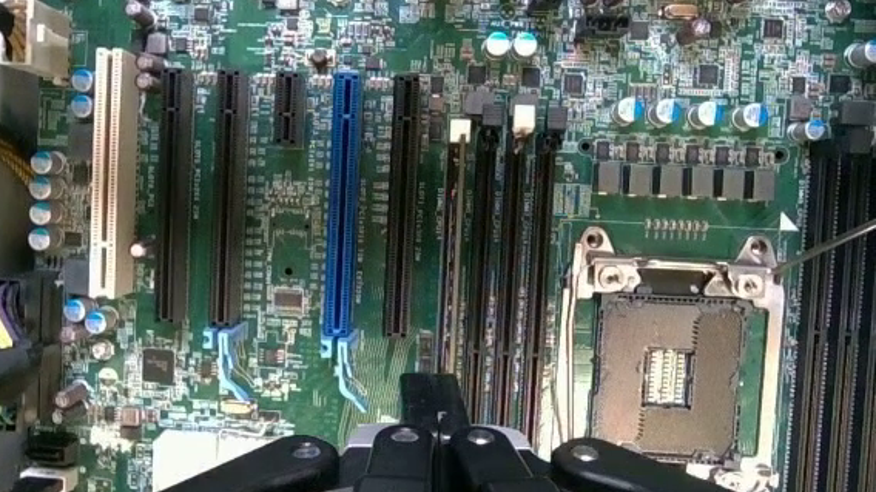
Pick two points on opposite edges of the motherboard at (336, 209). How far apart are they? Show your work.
Physical span ≈ 27.1 cm
Edge pixels: (32, 217), (806, 199)
Apparent span = √((806 − 32)² + (217 − 199)²) = 774 px
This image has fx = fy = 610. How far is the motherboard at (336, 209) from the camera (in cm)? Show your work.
Distance from the camera = focal length × physical span ÷ apparent span = 610 × 27.1 ÷ 774 = 21.4 cm
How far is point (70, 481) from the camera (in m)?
0.22
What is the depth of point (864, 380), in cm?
20.7
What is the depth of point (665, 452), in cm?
21.1
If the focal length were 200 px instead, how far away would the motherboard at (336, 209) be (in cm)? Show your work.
Distance from the camera = focal length × physical span ÷ apparent span = 200 × 27.1 ÷ 774 = 7.0 cm
